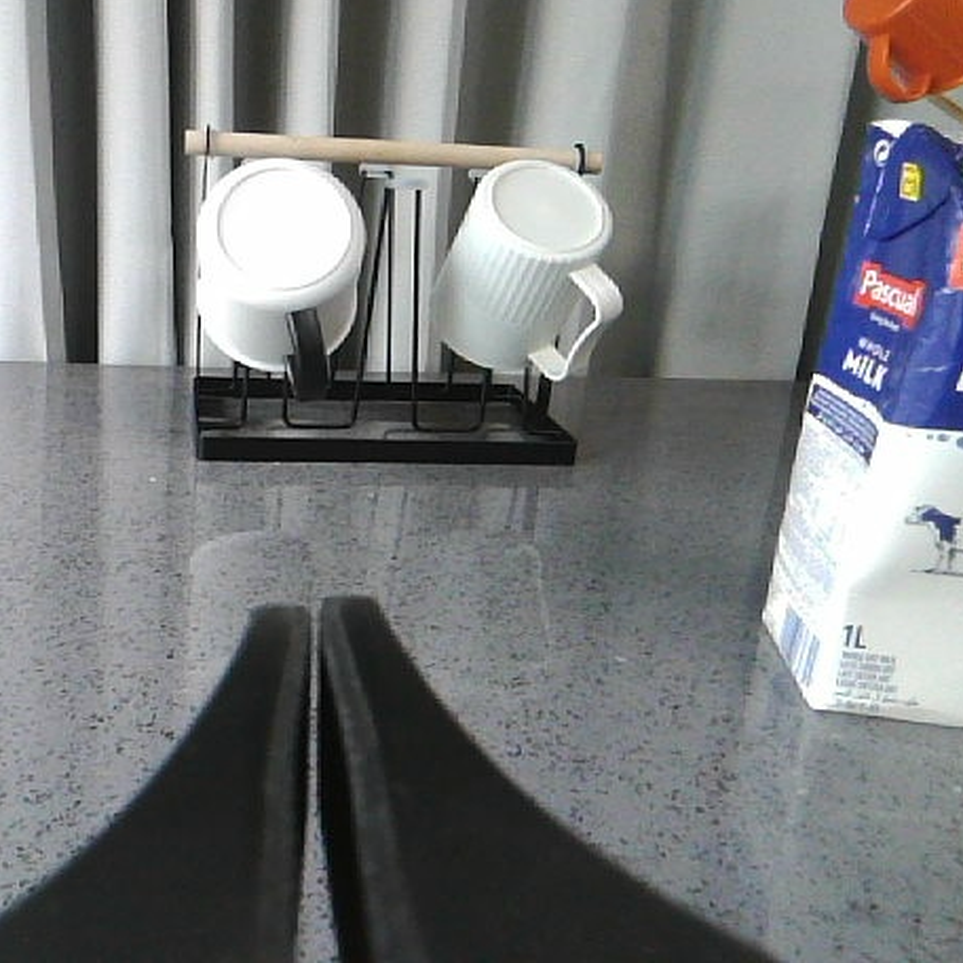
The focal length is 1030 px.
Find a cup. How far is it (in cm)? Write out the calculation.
Pixel: (518, 275)
Opposite edges: (494, 371), (580, 178)
Size in the image = sqrt((580 - 494)**2 + (371 - 178)**2) = 211 px
True size ~ 11.9 cm
Distance from the camera = focal length * true size / size in the image = 1030 * 11.9 / 211 = 58.1 cm
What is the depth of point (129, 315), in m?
0.763
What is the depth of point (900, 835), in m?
0.311
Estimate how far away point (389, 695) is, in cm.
8.9
